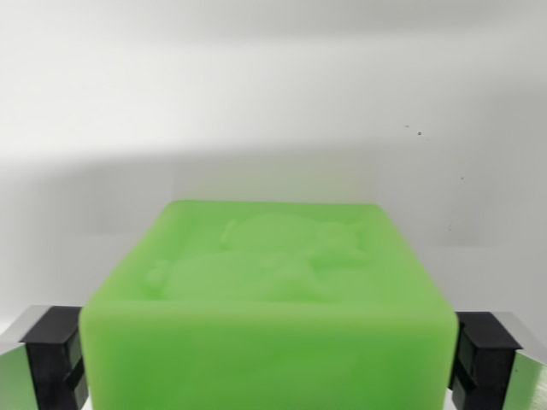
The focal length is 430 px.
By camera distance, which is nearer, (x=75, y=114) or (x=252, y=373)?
(x=252, y=373)

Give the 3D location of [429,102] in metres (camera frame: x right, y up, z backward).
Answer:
(0.036, 0.025, -0.104)

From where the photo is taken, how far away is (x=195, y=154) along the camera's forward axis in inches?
4.25

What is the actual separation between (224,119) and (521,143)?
0.239 ft

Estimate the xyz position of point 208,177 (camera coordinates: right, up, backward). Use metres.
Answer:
(-0.018, 0.007, -0.110)

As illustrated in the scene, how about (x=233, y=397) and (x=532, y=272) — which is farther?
(x=532, y=272)

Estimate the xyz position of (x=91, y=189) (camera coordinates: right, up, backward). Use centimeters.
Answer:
(-4.8, 0.4, -11.1)

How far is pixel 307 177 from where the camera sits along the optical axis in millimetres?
110

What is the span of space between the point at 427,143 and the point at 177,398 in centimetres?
7.9

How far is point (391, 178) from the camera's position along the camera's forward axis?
0.11 m

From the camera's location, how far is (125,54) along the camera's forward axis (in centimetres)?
10.1

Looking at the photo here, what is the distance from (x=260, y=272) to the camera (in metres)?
0.08

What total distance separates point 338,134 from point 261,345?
5.9cm

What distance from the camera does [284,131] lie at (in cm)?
10.6

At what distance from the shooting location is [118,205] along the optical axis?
11.2cm

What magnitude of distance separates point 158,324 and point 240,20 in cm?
7.0

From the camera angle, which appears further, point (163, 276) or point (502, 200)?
point (502, 200)

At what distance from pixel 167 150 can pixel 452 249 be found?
0.08 m

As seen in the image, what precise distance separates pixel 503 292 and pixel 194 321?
0.09 meters

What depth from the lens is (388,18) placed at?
98 mm

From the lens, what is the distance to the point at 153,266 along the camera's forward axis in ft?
0.25
